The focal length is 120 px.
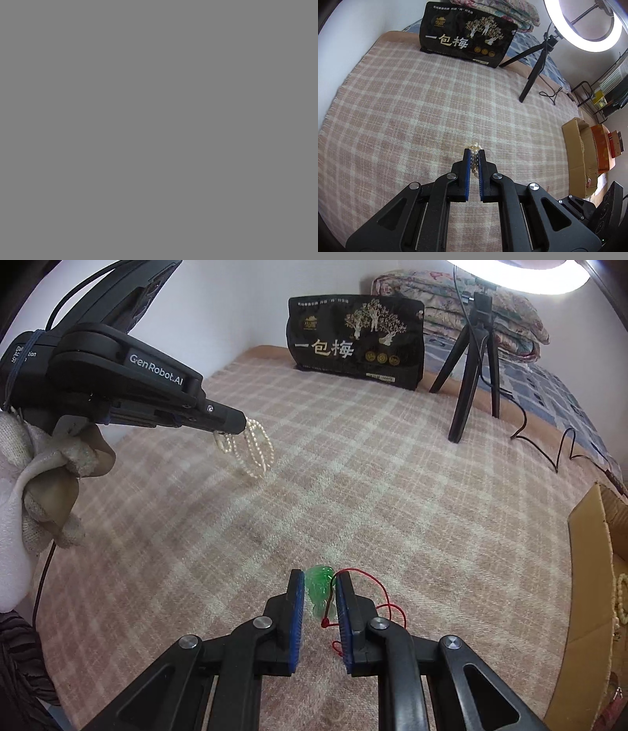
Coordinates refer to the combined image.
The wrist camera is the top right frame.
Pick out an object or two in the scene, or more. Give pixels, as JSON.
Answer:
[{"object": "pearl bracelet", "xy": [474, 159]}]

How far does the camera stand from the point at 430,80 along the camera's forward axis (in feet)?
0.752

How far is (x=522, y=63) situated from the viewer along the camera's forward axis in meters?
0.447

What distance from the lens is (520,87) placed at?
322mm

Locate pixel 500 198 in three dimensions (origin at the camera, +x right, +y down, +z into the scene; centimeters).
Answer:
(1.8, 4.9, 6.4)

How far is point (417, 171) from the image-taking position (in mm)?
151

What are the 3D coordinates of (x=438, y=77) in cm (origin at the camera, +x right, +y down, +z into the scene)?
(-7.5, -9.6, 23.9)

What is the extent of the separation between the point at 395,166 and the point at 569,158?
426 mm

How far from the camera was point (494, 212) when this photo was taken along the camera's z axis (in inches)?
6.20

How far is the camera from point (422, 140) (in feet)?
0.573

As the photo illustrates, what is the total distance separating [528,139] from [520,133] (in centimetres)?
2.6

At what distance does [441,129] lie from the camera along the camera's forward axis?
0.193 m

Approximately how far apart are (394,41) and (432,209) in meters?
0.418

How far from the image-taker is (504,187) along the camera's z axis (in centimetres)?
7.0

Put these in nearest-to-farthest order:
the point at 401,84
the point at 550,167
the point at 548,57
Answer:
the point at 401,84 < the point at 550,167 < the point at 548,57

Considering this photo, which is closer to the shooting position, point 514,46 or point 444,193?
point 444,193

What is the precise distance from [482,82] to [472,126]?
122mm

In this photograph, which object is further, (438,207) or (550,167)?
(550,167)
